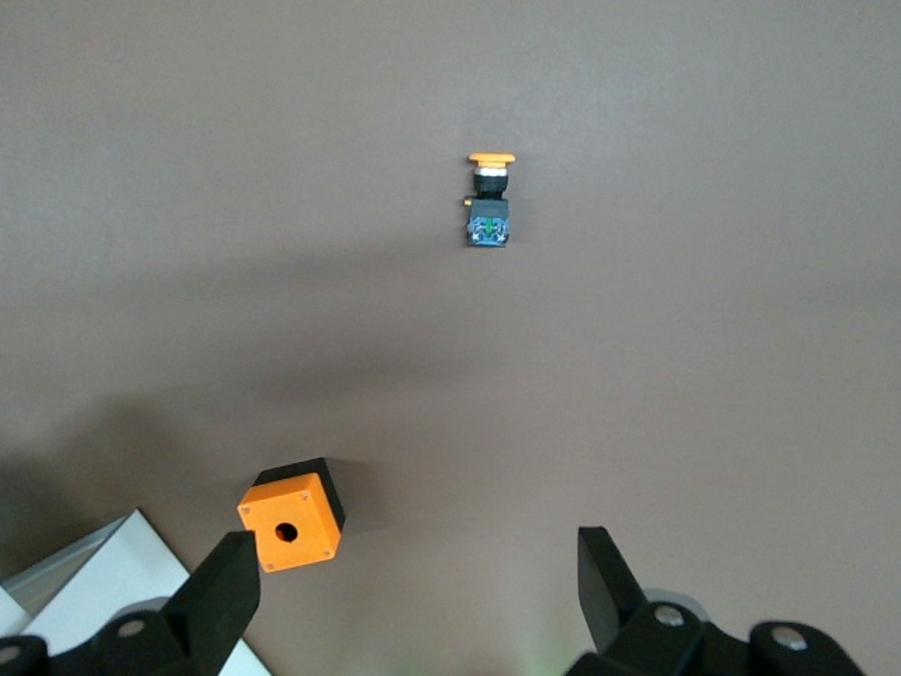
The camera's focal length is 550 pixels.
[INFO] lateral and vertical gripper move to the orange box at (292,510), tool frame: 13.6 centimetres to the left, 13.7 centimetres down.
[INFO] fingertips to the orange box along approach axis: 32.8 centimetres.
